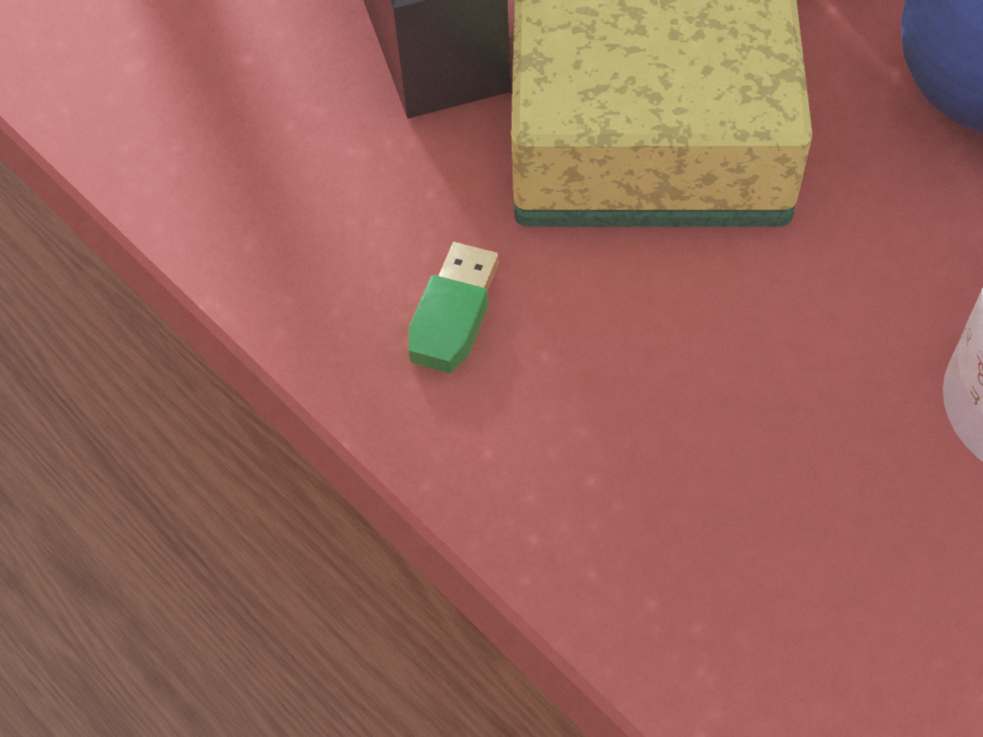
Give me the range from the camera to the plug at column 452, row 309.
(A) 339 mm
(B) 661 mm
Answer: A
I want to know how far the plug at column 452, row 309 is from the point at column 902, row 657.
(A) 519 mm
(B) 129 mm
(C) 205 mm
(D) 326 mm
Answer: B
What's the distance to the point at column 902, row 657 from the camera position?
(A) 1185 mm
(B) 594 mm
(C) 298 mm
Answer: C
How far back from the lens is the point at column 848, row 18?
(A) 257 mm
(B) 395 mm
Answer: B
